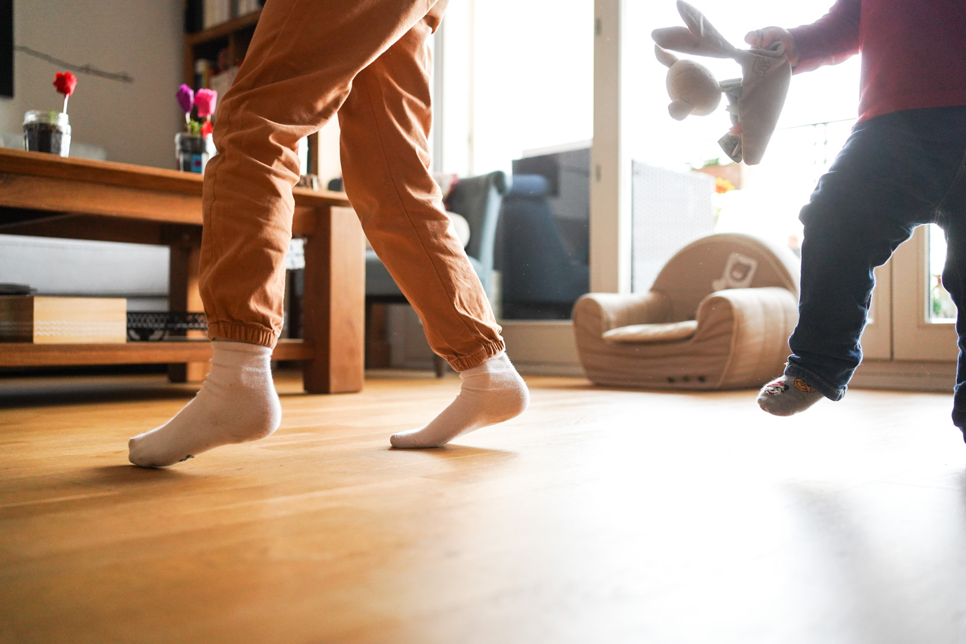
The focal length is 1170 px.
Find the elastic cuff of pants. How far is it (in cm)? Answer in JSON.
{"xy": [241, 334], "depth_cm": 132.5}
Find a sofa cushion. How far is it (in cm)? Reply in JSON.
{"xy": [651, 333], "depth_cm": 268.2}
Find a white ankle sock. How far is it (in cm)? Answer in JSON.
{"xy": [216, 408], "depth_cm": 133.7}
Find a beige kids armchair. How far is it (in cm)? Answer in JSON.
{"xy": [695, 320], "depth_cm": 272.7}
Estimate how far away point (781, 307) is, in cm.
265.0
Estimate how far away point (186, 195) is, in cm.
222.5
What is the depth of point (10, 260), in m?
3.030
